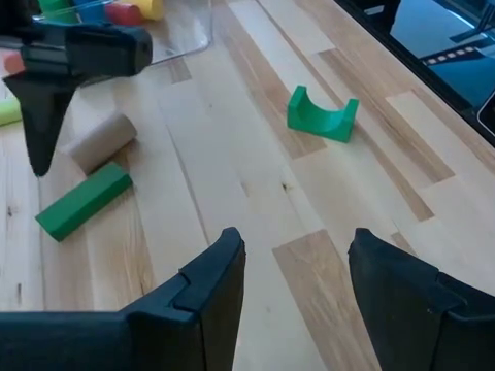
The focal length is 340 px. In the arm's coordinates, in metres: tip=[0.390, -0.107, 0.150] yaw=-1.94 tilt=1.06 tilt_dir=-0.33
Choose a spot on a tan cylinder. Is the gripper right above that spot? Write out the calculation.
Tan cylinder: at (101, 139)
Going straight down, the gripper lands at: (294, 357)
Gap right in the image ≈ -0.160 m
Gap up in the image ≈ 0.166 m
Image right, in the arm's axes = (cos(yaw), sin(yaw)) = (cos(-1.94), sin(-1.94)) = (-0.361, -0.933)
Image up, in the arm's axes = (-sin(yaw), cos(yaw)) = (0.933, -0.361)
Move = gap right × image right + gap up × image up = -0.160 × (-0.361, -0.933) + 0.166 × (0.933, -0.361) = (0.213, 0.089) m
New position = tip + move = (0.390, -0.107) + (0.213, 0.089) = (0.603, -0.018) m
Distance to move = √(0.213² + 0.089²) = 0.231 m
Lined up (within 0.02 m)? 0.231 ≥ 0.02, so no
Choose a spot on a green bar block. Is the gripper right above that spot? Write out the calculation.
Green bar block: at (84, 201)
Going straight down, the gripper lands at: (294, 357)
Gap right in the image ≈ -0.162 m
Gap up in the image ≈ 0.108 m
Image right, in the arm's axes = (cos(yaw), sin(yaw)) = (cos(-1.94), sin(-1.94)) = (-0.361, -0.933)
Image up, in the arm's axes = (-sin(yaw), cos(yaw)) = (0.933, -0.361)
Move = gap right × image right + gap up × image up = -0.162 × (-0.361, -0.933) + 0.108 × (0.933, -0.361) = (0.159, 0.112) m
New position = tip + move = (0.390, -0.107) + (0.159, 0.112) = (0.549, 0.005) m
Distance to move = √(0.159² + 0.112²) = 0.194 m
Lined up (within 0.02 m)? 0.194 ≥ 0.02, so no
